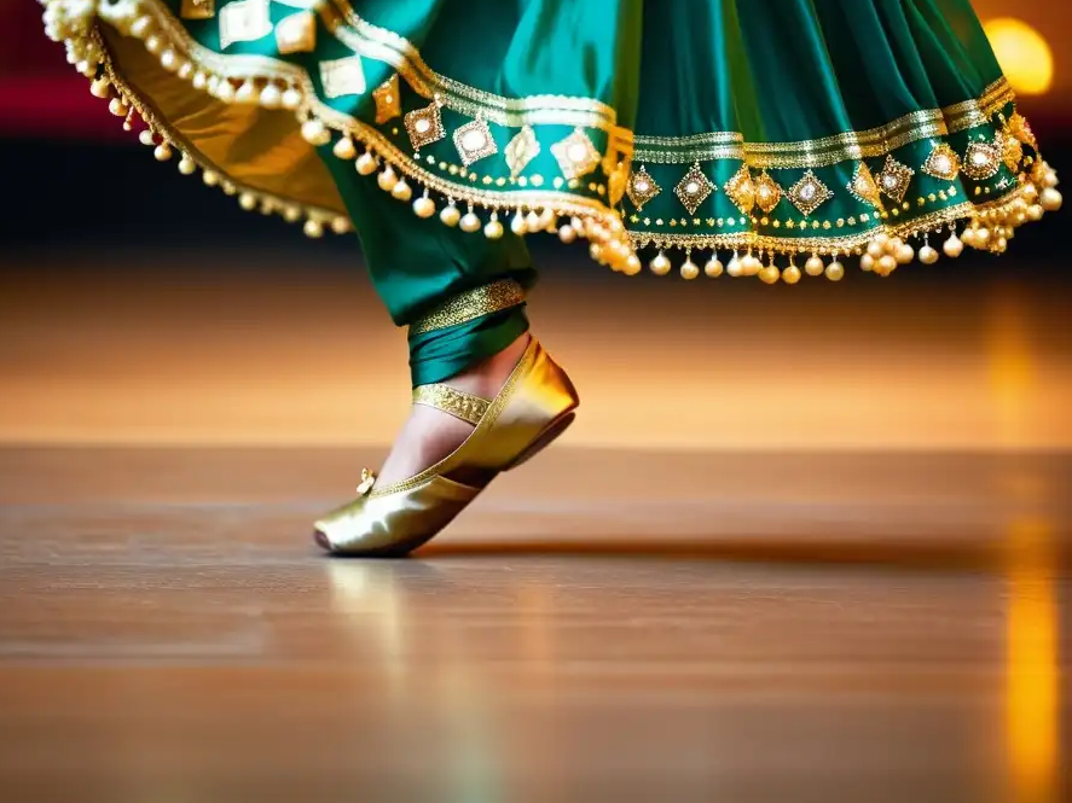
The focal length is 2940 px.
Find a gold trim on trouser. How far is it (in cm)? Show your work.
Location: (470, 306)
Edge pixels: (410, 330), (521, 287)
Size in pixels = √((521 - 410)² + (330 - 287)²) = 119 px
Physical size ≈ 8.9 cm
Depth = focal length · physical size / size in pixels = 2940 · 8.9 / 119 = 219.9 cm
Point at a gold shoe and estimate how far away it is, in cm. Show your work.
Location: (459, 470)
Edge pixels: (331, 552), (563, 373)
Size in pixels = √((563 - 331)² + (552 - 373)²) = 293 px
Physical size ≈ 22.1 cm
Depth = focal length · physical size / size in pixels = 2940 · 22.1 / 293 = 221.8 cm
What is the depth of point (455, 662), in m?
1.888
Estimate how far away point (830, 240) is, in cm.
213.6
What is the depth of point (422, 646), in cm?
192.4
